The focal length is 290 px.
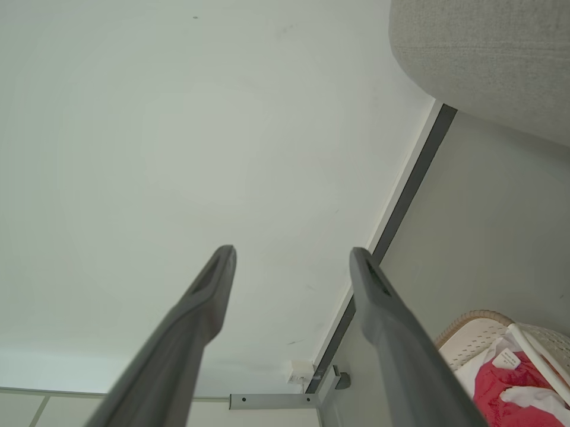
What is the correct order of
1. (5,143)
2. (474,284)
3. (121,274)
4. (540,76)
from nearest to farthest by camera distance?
1. (540,76)
2. (474,284)
3. (5,143)
4. (121,274)

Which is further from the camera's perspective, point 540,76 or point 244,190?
point 244,190

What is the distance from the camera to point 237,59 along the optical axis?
1.960 ft

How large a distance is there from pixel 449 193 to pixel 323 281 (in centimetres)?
43.8

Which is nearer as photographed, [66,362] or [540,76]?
[540,76]

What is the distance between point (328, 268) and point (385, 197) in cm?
26.9

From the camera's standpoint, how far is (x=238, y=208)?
2.470 feet

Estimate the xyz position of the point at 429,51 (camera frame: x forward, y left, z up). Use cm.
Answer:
(29.8, -14.7, 16.6)

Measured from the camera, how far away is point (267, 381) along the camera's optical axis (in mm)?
1129

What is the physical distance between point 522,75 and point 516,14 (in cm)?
4.0

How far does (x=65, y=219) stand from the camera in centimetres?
71.8

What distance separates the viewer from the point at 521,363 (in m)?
0.340

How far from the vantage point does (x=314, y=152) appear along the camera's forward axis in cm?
70.3

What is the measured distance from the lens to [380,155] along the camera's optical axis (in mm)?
722

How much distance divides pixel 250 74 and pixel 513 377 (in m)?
0.668

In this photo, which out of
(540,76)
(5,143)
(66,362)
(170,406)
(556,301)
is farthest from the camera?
(66,362)

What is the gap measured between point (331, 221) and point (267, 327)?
45.2 cm

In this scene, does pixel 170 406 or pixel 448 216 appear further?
pixel 448 216

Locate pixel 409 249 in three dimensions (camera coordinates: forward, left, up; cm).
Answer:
(76.1, -33.4, -9.7)

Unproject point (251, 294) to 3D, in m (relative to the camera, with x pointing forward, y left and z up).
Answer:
(0.896, 0.105, -0.252)

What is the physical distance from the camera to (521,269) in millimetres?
462

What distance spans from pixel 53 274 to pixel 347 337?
3.012 feet

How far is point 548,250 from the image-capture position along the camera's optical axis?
426mm
